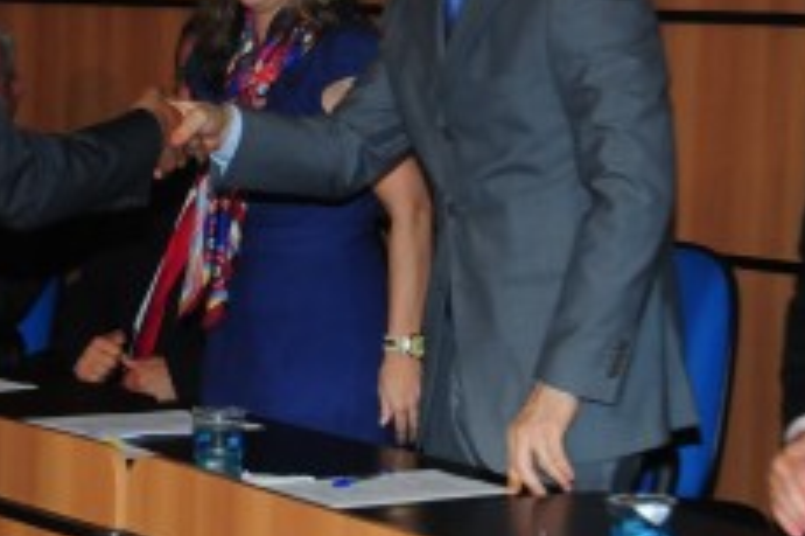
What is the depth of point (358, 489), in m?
3.192
